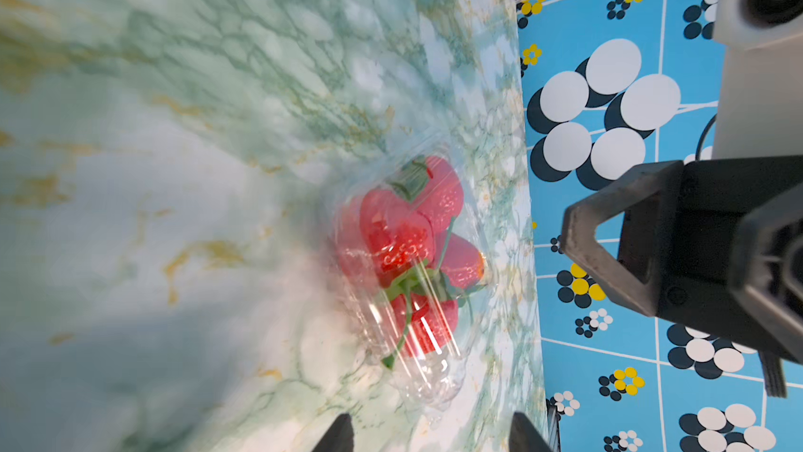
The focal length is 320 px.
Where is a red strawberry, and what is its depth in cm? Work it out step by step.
Position in the image: (396, 232)
Edges: (378, 189), (410, 266)
Span in pixels = √((410 − 378)² + (266 − 189)²) = 83 px
Physical span ≈ 3.3 cm
Depth = focal length × physical span ÷ span in pixels = 320 × 3.3 ÷ 83 = 12.7 cm
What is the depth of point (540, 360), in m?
0.54
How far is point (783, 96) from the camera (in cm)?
12.1
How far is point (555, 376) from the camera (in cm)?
62.6
